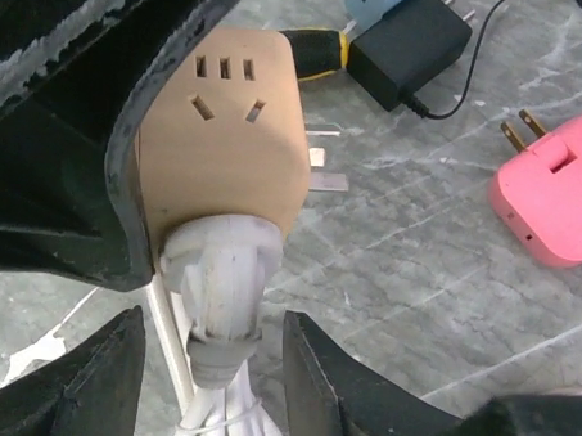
[request] If the wrist rolled 180 degrees so the camera is upside down, would the plug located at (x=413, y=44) show up to the right or left of the pink square adapter?
[reply] right
[request] Were the pink square adapter swapped with the plug, would the pink square adapter move toward the left side of the frame?
[reply] yes
[request] Suppose the photo is turned upside down. Does the pink square adapter end up nearer the top than the plug?
[reply] yes
